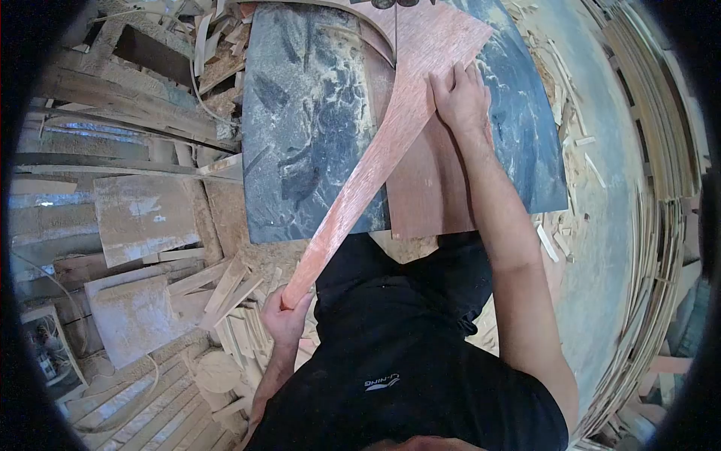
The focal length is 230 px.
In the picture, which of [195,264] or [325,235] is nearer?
[325,235]

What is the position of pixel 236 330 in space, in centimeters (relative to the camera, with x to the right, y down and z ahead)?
(-73.0, 59.6, 109.3)

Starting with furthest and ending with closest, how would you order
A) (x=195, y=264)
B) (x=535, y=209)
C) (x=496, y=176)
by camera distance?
(x=195, y=264) > (x=535, y=209) > (x=496, y=176)

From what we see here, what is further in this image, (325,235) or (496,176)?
(325,235)

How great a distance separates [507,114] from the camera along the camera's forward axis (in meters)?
0.35

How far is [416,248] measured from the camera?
3.535 ft

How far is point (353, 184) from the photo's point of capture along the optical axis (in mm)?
379

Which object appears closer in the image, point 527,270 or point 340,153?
point 527,270

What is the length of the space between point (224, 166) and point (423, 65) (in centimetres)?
55.6

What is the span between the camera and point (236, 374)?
1.18 meters

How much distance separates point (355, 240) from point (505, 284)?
0.42 metres

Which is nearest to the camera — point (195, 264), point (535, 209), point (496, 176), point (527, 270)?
point (527, 270)

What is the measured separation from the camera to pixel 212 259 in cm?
114.0

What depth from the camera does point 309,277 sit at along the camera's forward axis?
0.40m

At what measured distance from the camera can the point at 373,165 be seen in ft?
1.22

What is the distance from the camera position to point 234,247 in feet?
3.80

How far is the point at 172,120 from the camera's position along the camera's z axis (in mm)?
488

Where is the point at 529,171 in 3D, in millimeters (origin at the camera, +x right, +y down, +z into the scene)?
(326, -108, 362)

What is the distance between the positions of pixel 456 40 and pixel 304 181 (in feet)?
1.39

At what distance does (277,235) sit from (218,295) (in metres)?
0.95

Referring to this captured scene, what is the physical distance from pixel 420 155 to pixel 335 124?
16.8 centimetres

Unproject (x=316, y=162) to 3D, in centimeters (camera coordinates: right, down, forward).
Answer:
(-8.8, -12.0, 41.6)

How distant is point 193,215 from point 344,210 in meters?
1.18
